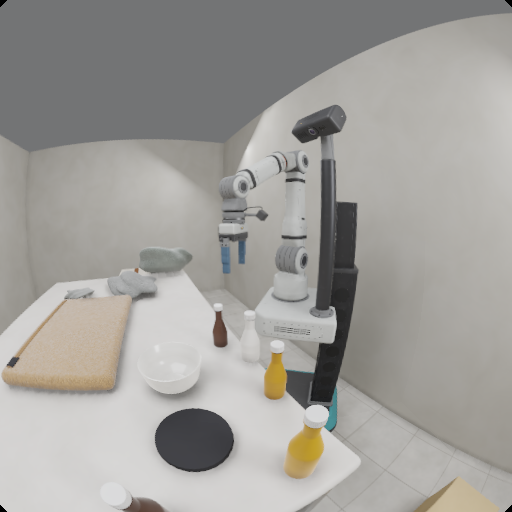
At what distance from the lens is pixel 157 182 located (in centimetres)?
270.0

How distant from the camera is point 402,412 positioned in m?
0.873

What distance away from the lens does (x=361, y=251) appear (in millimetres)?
1206

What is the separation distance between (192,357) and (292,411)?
1.049 feet

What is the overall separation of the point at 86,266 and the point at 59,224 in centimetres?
73.6

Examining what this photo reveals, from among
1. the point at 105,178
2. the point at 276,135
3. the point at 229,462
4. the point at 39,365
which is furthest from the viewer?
the point at 105,178

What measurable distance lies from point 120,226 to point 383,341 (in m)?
3.170

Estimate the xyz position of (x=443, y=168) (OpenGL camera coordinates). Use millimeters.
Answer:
(885, 413, -681)

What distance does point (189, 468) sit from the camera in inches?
9.73

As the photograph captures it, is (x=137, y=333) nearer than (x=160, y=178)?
Yes

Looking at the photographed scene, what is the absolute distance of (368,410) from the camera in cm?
101.1

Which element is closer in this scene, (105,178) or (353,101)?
(353,101)

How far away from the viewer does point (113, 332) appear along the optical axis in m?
0.643

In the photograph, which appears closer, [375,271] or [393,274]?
[393,274]

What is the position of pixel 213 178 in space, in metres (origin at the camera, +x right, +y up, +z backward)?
(-0.646, 1.178, -3.084)

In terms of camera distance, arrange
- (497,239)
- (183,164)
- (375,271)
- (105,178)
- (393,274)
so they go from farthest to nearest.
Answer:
1. (183,164)
2. (105,178)
3. (375,271)
4. (393,274)
5. (497,239)

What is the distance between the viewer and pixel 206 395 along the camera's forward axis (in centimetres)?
48.0

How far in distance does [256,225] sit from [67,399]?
2208mm

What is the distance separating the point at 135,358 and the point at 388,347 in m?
1.296

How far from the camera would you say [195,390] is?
49.5cm

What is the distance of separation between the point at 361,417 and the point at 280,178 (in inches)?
78.43

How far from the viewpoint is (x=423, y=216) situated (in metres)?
0.827

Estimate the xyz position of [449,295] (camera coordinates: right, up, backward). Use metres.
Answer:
(0.924, -0.189, -0.721)
